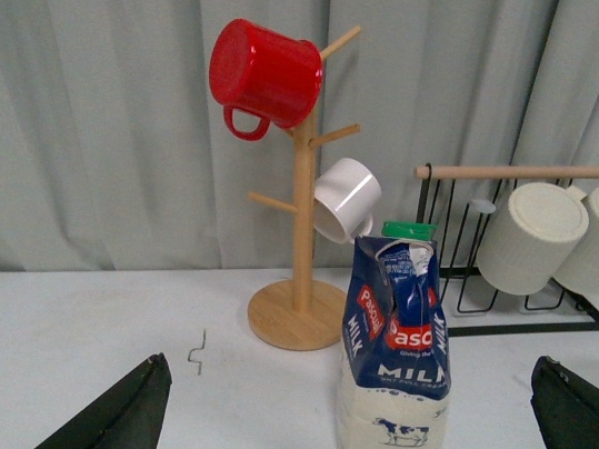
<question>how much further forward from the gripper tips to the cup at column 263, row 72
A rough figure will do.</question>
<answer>Around 28 cm.</answer>
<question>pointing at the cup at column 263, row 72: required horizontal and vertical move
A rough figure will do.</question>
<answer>Left: 4 cm and up: 3 cm.</answer>
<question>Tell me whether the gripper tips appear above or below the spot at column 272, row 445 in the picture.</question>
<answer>Above.</answer>
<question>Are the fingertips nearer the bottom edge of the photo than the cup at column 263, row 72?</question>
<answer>Yes.</answer>
